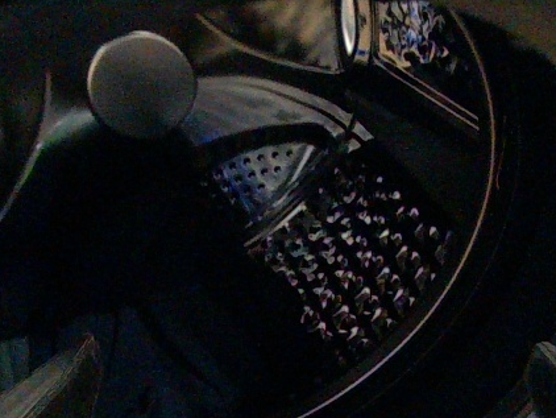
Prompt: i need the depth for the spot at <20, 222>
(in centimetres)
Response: The camera is 55.4 centimetres from the spot at <20, 222>.

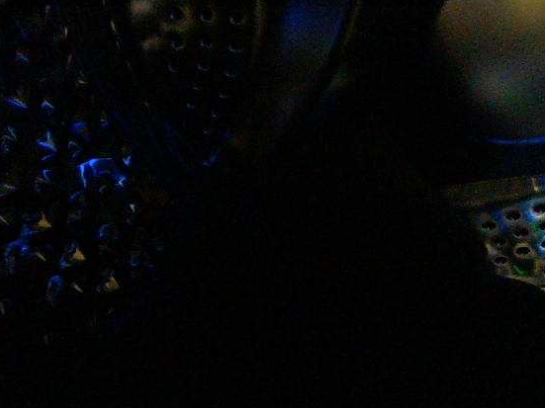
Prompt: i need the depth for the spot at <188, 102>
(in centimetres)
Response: The camera is 29.6 centimetres from the spot at <188, 102>.

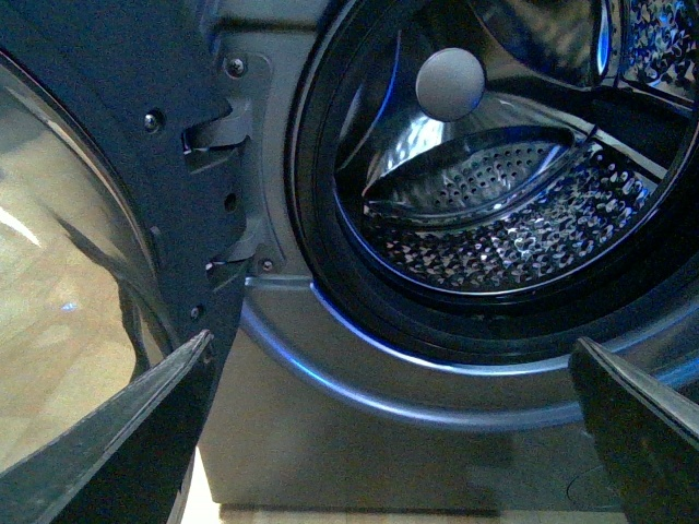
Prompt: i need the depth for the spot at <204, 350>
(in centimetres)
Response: The camera is 9.3 centimetres from the spot at <204, 350>.

